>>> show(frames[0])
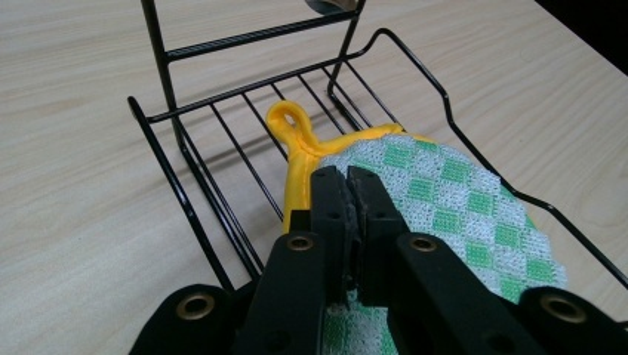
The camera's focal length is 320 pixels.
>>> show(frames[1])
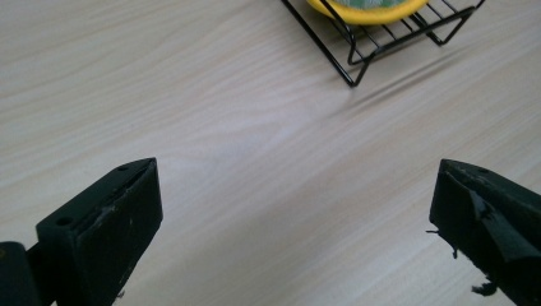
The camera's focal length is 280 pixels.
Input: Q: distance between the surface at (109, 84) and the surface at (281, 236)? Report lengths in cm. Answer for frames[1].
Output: 18.6 cm
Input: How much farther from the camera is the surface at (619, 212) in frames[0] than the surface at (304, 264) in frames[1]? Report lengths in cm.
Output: 5.5 cm
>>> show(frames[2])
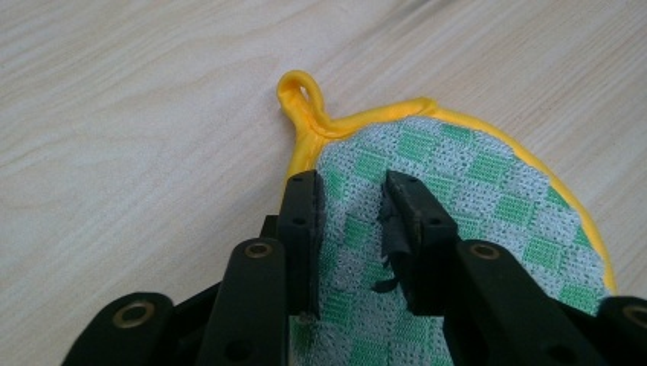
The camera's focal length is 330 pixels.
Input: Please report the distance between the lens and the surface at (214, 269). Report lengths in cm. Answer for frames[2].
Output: 12.1 cm
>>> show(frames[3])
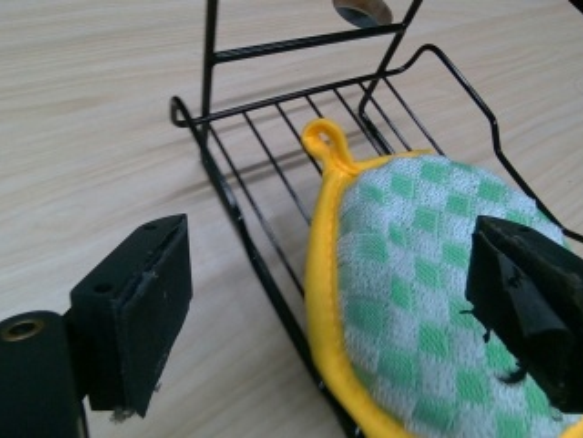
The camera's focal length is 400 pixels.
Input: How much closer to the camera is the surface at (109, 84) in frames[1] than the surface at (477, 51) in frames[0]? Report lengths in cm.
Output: 6.3 cm
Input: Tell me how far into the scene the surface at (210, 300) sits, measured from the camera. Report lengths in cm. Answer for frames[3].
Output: 17.4 cm
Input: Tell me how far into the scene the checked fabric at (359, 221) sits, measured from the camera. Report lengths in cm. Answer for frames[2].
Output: 9.1 cm
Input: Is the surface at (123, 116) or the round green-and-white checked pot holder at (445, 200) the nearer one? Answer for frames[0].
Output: the round green-and-white checked pot holder at (445, 200)
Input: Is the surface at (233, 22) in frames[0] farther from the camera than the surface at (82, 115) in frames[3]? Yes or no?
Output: yes
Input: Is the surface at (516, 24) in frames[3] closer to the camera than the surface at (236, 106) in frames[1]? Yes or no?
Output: no
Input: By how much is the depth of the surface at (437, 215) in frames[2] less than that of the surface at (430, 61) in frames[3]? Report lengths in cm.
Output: 21.6 cm
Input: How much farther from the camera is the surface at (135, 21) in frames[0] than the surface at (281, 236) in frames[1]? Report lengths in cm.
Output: 3.2 cm
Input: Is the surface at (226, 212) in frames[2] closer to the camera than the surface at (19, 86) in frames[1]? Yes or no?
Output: yes
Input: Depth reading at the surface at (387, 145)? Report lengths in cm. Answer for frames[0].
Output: 14.1 cm
